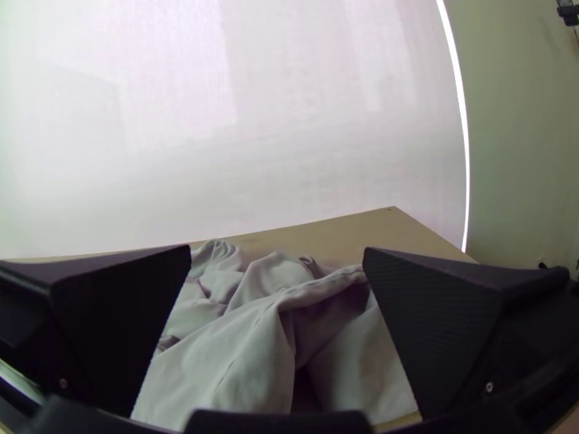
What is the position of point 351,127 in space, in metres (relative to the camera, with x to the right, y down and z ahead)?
(0.137, -0.192, 0.566)

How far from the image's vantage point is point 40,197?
0.526 m

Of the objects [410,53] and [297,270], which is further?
[410,53]

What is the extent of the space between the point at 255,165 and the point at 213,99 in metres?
0.167

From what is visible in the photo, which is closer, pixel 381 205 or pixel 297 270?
pixel 297 270

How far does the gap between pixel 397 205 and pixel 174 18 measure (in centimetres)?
67.5

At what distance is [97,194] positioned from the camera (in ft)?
1.788

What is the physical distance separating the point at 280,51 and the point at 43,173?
0.686 meters

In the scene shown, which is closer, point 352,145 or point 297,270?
point 297,270

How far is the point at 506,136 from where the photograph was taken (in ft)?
2.052

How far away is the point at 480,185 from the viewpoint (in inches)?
25.84

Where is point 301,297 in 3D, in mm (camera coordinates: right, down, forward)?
(9, 56, 187)

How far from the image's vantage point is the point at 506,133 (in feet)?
2.045

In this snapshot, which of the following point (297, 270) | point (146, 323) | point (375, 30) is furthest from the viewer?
point (375, 30)

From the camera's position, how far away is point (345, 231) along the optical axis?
50.4cm

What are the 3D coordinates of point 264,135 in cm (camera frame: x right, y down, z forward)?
(-5.0, -16.8, 55.1)

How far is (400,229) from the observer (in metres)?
0.463

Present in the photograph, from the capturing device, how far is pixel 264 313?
0.553 ft

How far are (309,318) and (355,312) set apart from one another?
0.045 meters

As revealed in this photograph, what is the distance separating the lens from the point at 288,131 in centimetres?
55.4

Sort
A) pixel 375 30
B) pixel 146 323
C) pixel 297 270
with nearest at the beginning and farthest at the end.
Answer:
pixel 146 323
pixel 297 270
pixel 375 30

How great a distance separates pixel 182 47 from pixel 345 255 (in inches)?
20.76

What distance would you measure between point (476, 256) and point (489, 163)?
296 mm
